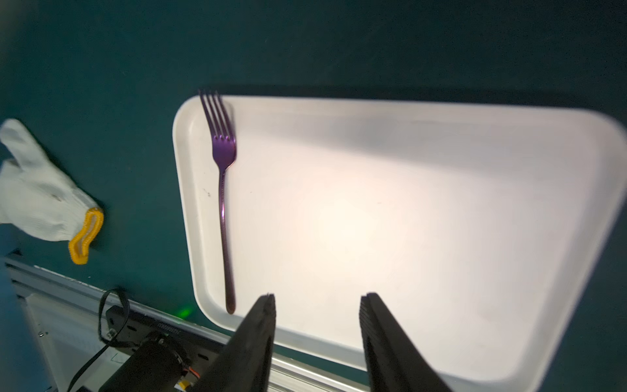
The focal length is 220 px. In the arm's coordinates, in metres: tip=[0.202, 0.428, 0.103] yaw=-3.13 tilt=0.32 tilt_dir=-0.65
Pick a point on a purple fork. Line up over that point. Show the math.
Purple fork: at (222, 203)
Where the gripper would land: (347, 227)
Gap right in the image ≈ -0.113 m
Gap up in the image ≈ 0.010 m
Image right, in the arm's axes = (cos(yaw), sin(yaw)) = (cos(-3.13), sin(-3.13)) = (-1.000, -0.012)
Image up, in the arm's axes = (-sin(yaw), cos(yaw)) = (0.012, -1.000)
Move = gap right * image right + gap up * image up = -0.113 * (-1.000, -0.012) + 0.010 * (0.012, -1.000) = (0.113, -0.009) m
Target = tip + move = (0.202, 0.428) + (0.113, -0.009) = (0.315, 0.419) m
Distance to move = sqrt(0.113^2 + (-0.009)^2) = 0.113 m
Lined up to begin with (within 0.02 m)? 0.113 >= 0.02, so no
